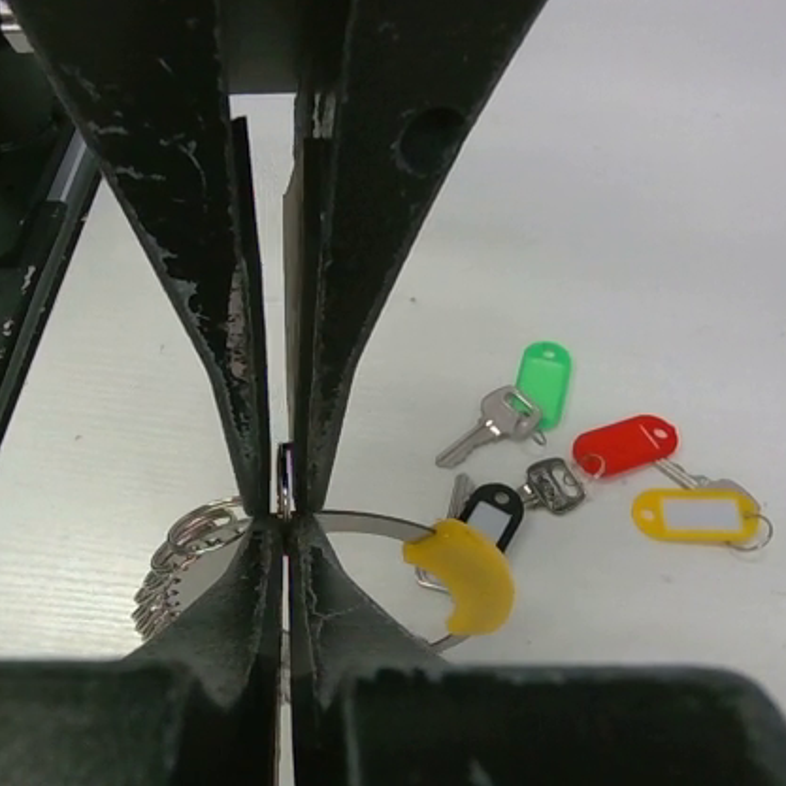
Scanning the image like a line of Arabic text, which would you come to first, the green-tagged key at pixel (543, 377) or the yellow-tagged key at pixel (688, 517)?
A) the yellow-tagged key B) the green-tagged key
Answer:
A
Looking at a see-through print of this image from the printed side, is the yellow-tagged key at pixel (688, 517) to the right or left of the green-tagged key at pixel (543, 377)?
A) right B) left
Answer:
A
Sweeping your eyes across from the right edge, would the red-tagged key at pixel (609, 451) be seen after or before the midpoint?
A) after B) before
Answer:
B
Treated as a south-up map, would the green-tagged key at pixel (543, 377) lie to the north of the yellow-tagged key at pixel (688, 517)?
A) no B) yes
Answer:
A
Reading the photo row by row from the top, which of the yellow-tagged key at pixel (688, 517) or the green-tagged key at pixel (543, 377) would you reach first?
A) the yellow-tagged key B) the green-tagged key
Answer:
B
